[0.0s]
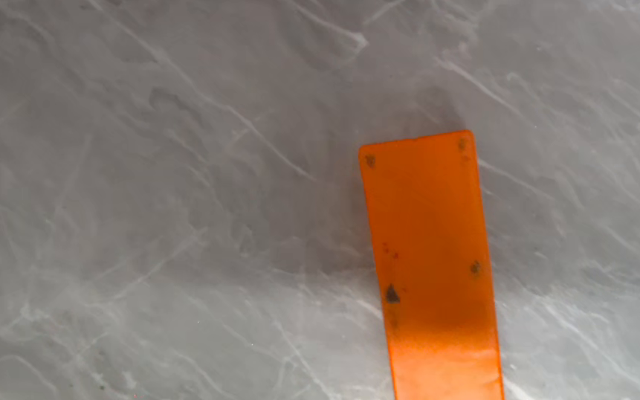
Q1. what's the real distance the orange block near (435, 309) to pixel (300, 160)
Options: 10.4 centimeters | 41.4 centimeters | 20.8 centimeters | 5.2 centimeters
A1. 5.2 centimeters

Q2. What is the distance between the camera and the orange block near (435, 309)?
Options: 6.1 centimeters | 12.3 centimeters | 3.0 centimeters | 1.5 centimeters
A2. 12.3 centimeters

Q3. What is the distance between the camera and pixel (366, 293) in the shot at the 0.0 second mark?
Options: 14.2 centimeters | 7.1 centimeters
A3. 14.2 centimeters

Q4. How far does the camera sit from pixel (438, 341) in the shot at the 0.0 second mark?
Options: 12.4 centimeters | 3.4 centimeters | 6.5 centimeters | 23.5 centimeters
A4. 12.4 centimeters

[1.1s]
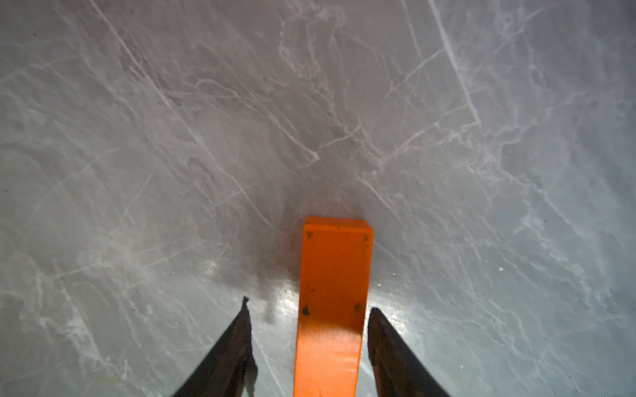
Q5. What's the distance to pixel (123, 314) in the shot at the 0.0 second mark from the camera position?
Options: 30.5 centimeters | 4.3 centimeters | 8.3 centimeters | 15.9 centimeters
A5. 15.9 centimeters

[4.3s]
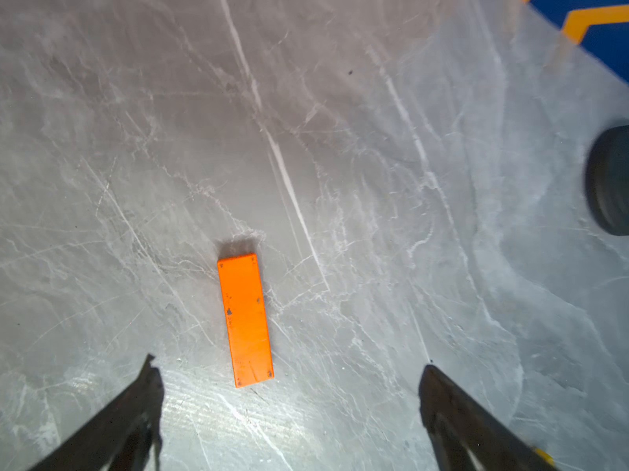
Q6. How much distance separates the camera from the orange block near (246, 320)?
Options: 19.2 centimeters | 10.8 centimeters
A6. 19.2 centimeters

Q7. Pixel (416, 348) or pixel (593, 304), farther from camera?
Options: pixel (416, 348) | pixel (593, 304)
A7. pixel (593, 304)

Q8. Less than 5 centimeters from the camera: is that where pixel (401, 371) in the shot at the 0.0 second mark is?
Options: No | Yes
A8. No

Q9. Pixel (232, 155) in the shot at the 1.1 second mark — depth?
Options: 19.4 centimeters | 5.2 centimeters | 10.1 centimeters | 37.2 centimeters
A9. 10.1 centimeters

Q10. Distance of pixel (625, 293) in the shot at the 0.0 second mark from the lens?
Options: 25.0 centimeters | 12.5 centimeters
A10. 12.5 centimeters

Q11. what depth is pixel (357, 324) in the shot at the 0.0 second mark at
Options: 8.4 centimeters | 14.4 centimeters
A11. 14.4 centimeters

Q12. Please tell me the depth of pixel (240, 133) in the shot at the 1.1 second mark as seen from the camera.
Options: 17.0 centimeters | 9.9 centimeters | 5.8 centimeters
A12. 9.9 centimeters

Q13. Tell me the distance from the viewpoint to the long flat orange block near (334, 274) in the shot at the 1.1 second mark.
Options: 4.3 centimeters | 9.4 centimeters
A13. 9.4 centimeters

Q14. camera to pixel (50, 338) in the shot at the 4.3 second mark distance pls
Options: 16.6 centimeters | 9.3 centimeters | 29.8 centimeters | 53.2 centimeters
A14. 16.6 centimeters

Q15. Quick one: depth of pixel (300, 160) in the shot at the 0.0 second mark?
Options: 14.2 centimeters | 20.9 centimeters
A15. 14.2 centimeters

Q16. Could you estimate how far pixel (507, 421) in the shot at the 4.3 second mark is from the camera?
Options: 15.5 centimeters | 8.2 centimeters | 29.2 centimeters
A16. 29.2 centimeters

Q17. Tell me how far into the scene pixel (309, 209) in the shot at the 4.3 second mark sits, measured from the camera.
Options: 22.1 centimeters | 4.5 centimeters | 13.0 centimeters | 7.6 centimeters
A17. 22.1 centimeters

